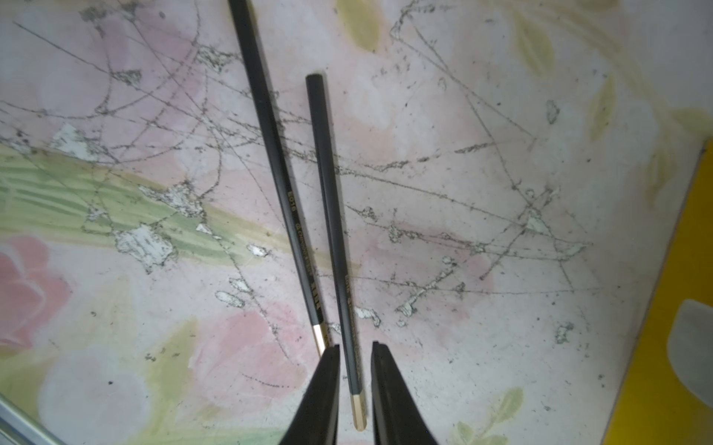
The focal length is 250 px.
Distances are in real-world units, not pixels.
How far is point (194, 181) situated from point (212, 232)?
2.4 cm

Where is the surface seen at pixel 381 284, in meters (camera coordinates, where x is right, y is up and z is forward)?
(0.015, -0.033, 0.132)

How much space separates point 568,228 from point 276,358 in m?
0.168

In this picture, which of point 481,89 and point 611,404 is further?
point 611,404

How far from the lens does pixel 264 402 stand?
0.145 m

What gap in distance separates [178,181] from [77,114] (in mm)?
50

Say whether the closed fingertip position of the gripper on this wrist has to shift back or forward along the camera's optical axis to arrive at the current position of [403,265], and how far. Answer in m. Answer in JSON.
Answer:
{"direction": "forward", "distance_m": 0.035}

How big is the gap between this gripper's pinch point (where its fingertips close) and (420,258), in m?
0.057

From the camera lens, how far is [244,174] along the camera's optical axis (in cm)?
11.9

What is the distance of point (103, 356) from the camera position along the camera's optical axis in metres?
0.137

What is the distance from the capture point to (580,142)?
11.9 centimetres

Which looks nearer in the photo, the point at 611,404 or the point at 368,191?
the point at 368,191

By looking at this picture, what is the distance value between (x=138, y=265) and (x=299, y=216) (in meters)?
0.087

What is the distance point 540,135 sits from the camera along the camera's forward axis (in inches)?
4.65

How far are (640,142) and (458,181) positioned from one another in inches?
3.50

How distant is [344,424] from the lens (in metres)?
0.149

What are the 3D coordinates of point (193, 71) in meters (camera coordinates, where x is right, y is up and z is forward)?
(-0.071, 0.060, 0.110)

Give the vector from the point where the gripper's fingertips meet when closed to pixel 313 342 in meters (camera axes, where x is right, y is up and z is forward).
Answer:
(-0.022, -0.014, 0.043)

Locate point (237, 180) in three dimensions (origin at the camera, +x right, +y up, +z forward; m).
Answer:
(-0.056, 0.017, 0.120)

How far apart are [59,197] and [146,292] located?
58 mm

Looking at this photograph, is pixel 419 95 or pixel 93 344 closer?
pixel 419 95

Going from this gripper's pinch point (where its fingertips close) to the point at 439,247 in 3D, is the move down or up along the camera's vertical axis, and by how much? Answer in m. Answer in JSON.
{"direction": "up", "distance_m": 0.037}

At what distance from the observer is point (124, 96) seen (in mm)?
112

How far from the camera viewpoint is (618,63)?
112 mm

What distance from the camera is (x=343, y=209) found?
124mm
